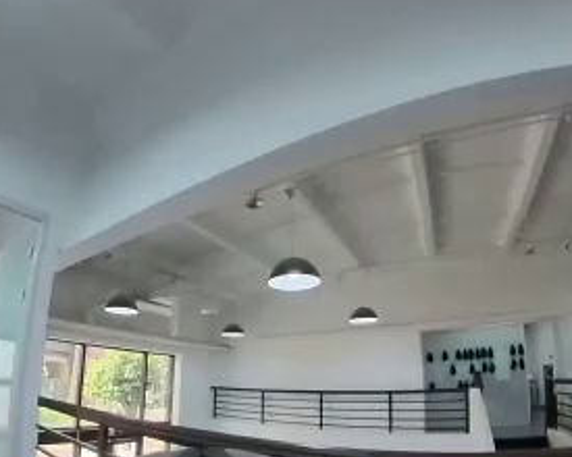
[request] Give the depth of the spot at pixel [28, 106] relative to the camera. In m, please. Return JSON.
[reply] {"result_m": 2.14}
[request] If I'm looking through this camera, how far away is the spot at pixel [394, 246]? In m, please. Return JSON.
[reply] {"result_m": 6.05}
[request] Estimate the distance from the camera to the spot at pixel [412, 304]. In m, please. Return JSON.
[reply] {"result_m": 6.34}
